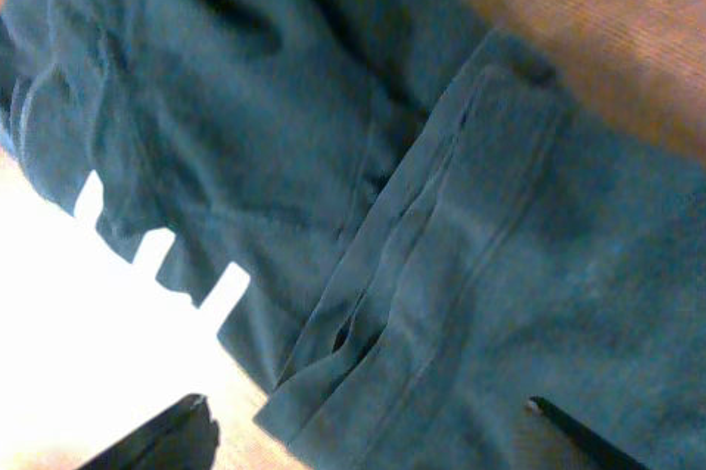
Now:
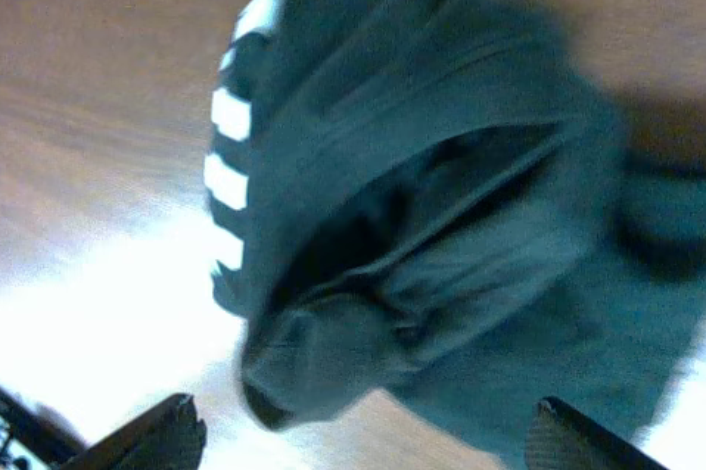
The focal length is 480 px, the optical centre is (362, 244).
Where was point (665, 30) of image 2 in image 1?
out of view
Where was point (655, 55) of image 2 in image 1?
out of view
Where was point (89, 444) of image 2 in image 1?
out of view
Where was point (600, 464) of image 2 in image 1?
on the gripper
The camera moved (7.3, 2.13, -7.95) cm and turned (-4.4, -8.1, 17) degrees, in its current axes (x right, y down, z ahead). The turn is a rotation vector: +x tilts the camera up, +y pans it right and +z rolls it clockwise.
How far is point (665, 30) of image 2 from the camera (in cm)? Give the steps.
In image 1: out of view, so can't triangulate
Depth ≈ 18.2 cm
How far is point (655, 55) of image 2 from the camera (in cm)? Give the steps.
In image 1: out of view, so can't triangulate
Depth ≈ 18.5 cm
